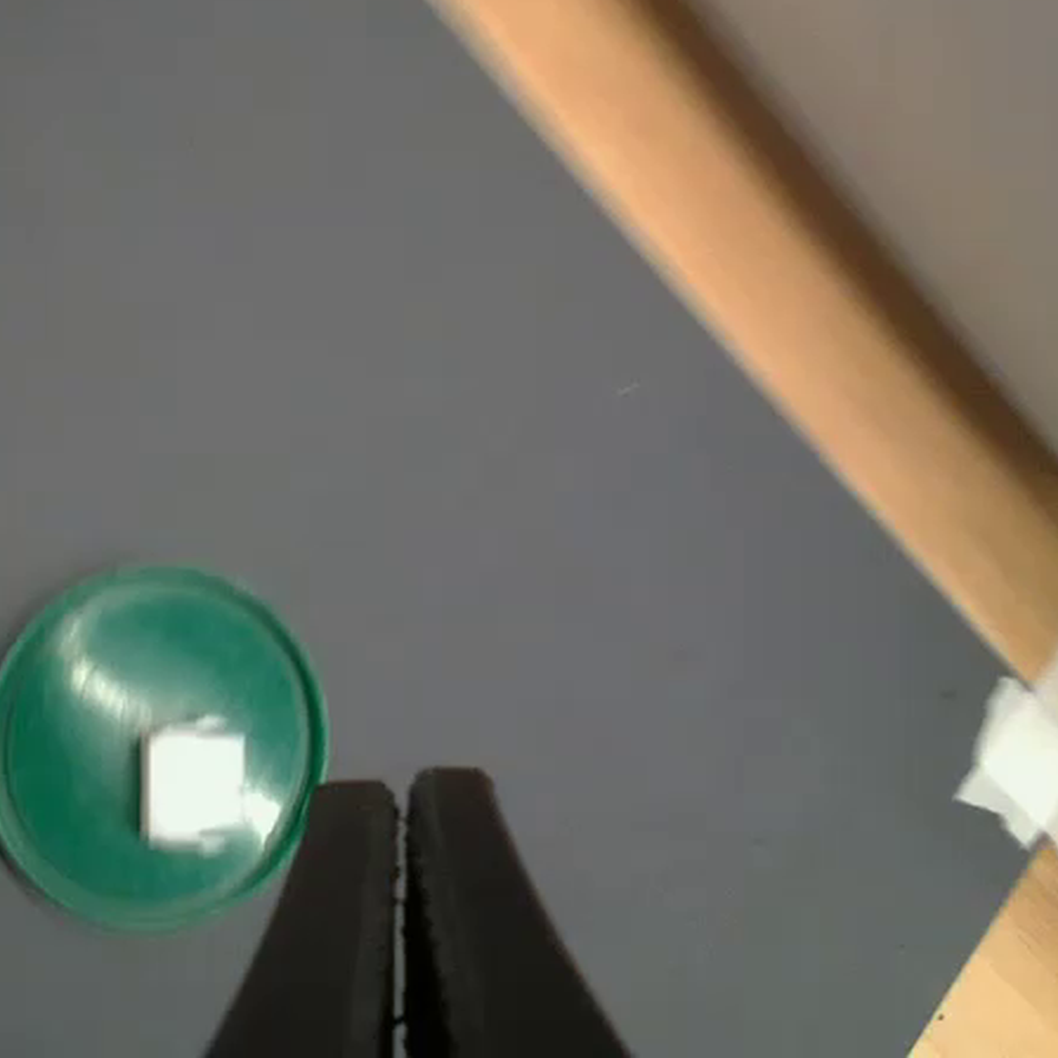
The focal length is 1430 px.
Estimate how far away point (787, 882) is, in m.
0.432
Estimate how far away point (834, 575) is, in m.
0.462
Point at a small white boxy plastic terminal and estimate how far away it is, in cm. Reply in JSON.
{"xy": [194, 761], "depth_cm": 37.6}
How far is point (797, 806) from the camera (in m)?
0.439
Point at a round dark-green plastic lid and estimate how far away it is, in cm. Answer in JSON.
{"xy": [142, 650], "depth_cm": 38.0}
